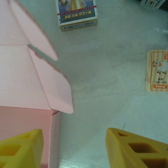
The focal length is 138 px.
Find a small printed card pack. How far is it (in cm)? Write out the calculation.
Position in the image: (77, 14)
Edge pixels: (57, 15), (96, 10)
Apparent size = √((96 - 57)² + (15 - 10)²) = 39 px
Actual size ≈ 6.0 cm
Distance = focal length · actual size / apparent size = 138 · 6.0 / 39 = 21.2 cm
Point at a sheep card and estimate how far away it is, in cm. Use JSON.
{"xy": [159, 71], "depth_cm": 19.3}
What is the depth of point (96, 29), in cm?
22.0
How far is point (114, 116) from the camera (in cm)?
21.2
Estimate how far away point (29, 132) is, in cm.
8.5
